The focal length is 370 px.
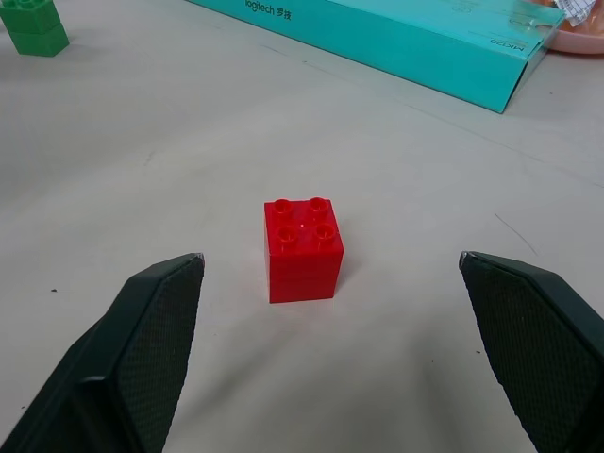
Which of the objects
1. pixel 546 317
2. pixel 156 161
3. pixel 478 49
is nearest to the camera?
pixel 546 317

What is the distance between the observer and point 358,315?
16.1 centimetres

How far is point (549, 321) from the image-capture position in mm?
67

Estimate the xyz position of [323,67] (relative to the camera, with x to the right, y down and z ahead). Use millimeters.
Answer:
(24, -146, 342)

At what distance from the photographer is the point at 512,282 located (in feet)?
0.256

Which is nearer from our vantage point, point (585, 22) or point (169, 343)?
point (169, 343)

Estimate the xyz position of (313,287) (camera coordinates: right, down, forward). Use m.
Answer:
(0.007, 0.026, 0.160)

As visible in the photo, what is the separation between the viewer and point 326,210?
0.155 metres

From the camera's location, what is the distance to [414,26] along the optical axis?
0.305 metres

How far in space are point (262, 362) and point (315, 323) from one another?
28 millimetres

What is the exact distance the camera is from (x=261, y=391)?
0.444 feet

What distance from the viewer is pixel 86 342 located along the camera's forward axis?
61 mm

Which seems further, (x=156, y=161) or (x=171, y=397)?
(x=156, y=161)

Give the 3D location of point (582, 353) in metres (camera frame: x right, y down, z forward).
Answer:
(0.047, 0.021, 0.060)

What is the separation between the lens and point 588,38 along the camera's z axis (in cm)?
40.1

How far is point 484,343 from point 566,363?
0.028 meters

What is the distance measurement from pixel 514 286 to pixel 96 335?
8.1 centimetres

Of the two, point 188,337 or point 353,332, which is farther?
point 353,332

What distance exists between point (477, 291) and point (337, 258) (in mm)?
63

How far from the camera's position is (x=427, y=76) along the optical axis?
0.323 m

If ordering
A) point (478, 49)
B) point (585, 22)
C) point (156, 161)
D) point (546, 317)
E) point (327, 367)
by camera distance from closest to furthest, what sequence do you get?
1. point (546, 317)
2. point (327, 367)
3. point (156, 161)
4. point (478, 49)
5. point (585, 22)

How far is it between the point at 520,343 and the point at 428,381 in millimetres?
64

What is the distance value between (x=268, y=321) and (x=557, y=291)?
4.36 inches
